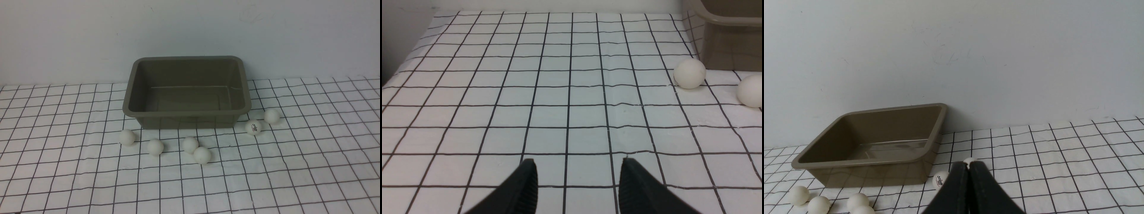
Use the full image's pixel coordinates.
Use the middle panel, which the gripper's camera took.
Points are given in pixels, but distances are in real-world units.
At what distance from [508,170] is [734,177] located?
0.23 metres

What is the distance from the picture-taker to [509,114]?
0.34 m

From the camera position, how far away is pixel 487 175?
0.896 ft

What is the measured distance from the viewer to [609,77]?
397 mm

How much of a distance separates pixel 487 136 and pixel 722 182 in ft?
0.83

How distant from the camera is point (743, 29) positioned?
13.16 inches

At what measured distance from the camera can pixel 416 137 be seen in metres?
0.31

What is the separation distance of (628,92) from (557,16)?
271mm

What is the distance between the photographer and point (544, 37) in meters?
0.49

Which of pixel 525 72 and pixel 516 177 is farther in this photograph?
pixel 525 72

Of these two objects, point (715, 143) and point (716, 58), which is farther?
point (716, 58)

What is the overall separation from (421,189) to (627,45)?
0.37 metres

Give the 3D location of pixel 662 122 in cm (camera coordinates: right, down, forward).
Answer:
(10.8, 1.5, 32.5)

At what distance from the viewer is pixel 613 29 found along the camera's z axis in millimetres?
509

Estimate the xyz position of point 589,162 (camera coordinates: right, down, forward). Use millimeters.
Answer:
(18, 55, 283)

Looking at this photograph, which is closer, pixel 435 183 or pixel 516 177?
pixel 516 177

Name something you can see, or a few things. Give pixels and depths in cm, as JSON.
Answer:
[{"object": "box", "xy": [726, 17], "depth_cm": 32.6}, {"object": "ball", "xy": [689, 73], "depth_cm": 35.1}]

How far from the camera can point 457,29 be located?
511 millimetres
